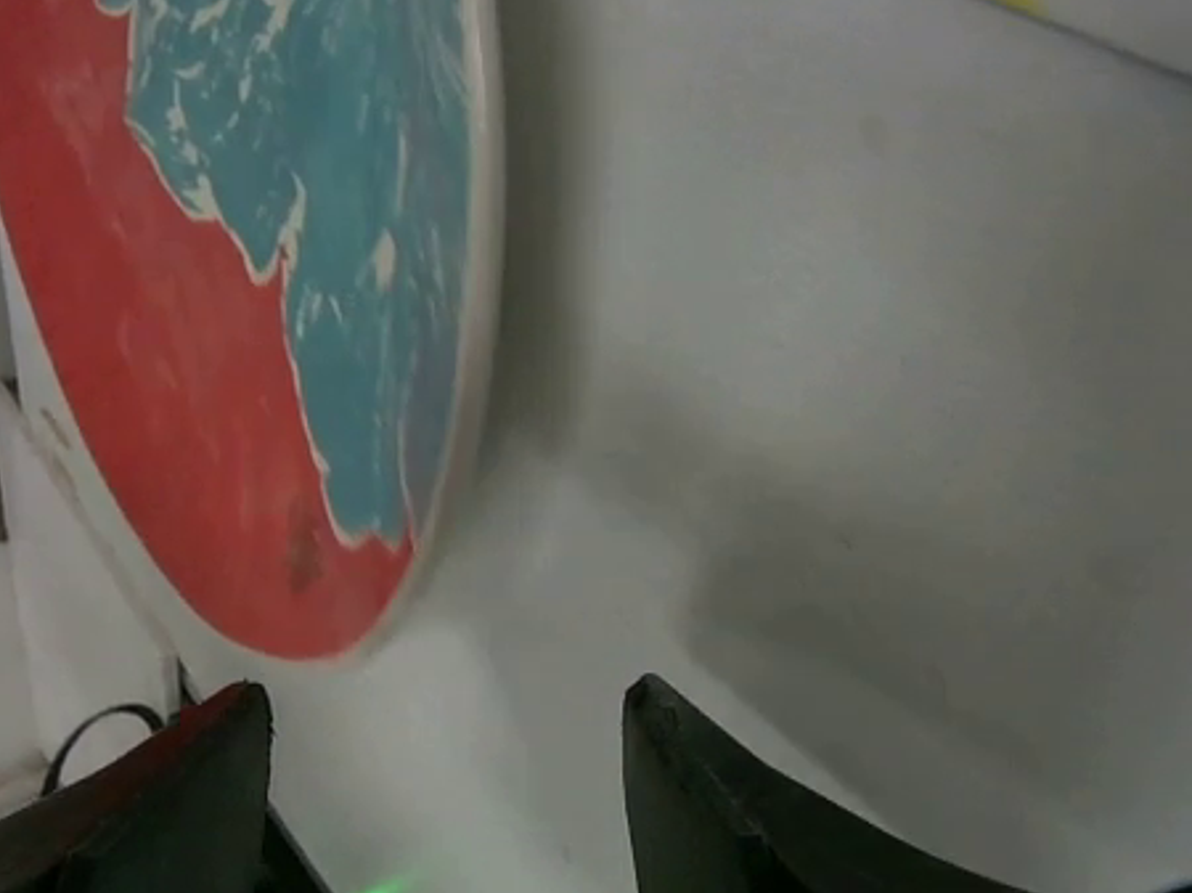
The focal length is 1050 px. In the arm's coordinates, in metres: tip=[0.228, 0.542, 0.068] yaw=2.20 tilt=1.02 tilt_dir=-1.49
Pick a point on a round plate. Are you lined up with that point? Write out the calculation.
Round plate: at (239, 117)
Spot straight below the gripper: (610, 637)
Error right in the picture: about -0.089 m
Error up in the picture: about 0.076 m
Picture right, in the arm's axes = (cos(yaw), sin(yaw)) = (cos(2.20), sin(2.20)) = (-0.589, 0.808)
Picture up, in the arm's axes = (-sin(yaw), cos(yaw)) = (-0.808, -0.589)
Move = error right * picture right + error up * picture up = -0.089 * (-0.589, 0.808) + 0.076 * (-0.808, -0.589) = (-0.009, -0.117) m
New position = tip + move = (0.228, 0.542) + (-0.009, -0.117) = (0.219, 0.425) m
Distance to move = sqrt((-0.009)^2 + (-0.117)^2) = 0.117 m
Lined up (within 0.02 m)? 0.117 >= 0.02, so no
